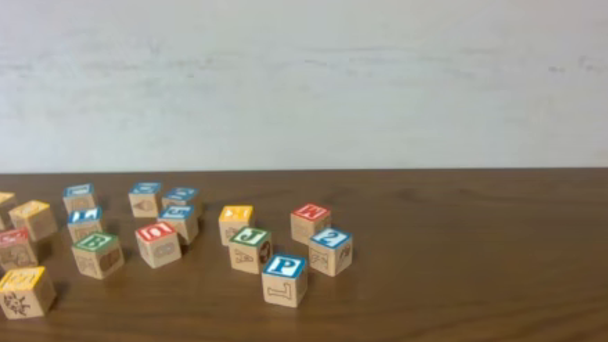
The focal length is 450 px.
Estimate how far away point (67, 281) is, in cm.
41.0
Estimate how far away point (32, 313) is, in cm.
36.4
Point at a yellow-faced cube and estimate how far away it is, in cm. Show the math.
Position in the image: (24, 291)
Opposite edges: (22, 269), (27, 318)
Size in pixels = √((27 - 22)² + (318 - 269)²) = 49 px
Real size ≈ 4.0 cm
Depth = focal length · real size / size in pixels = 450 · 4.0 / 49 = 36.7 cm
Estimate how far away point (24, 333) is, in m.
0.353
